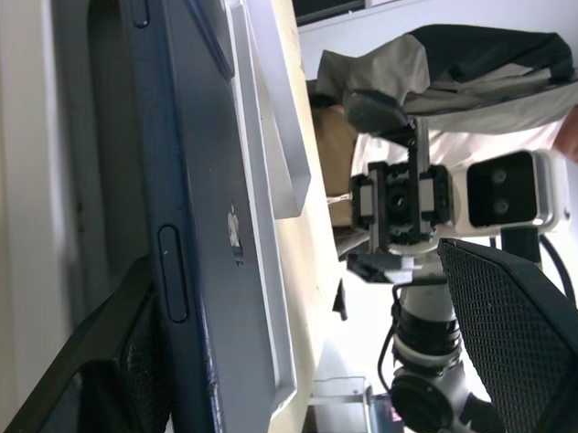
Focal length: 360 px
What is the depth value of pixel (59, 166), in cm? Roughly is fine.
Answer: 9
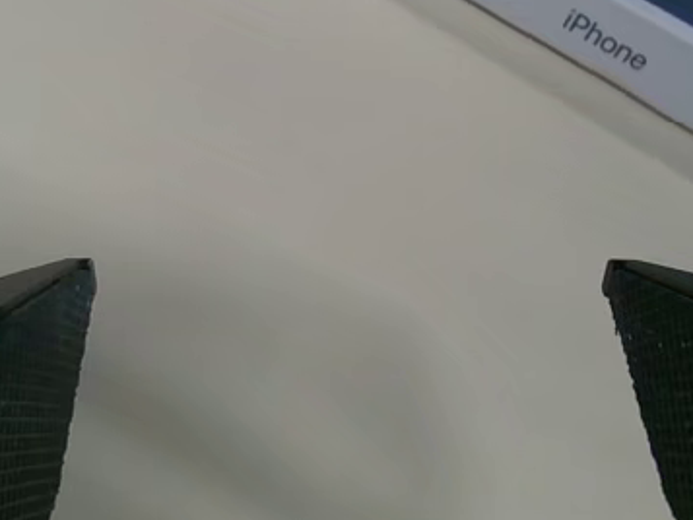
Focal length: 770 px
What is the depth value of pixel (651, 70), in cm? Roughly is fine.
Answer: 25
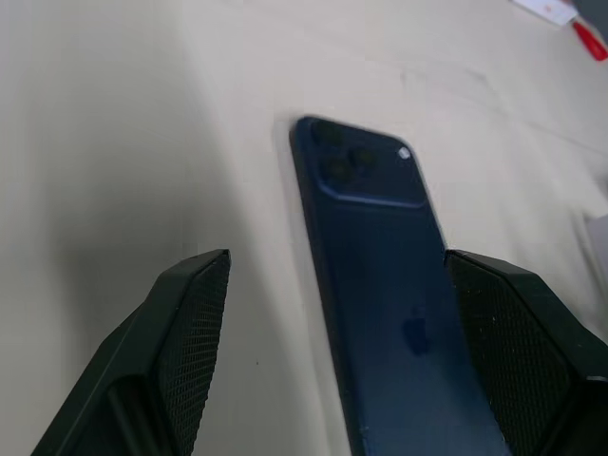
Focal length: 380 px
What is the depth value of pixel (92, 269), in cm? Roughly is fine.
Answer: 11
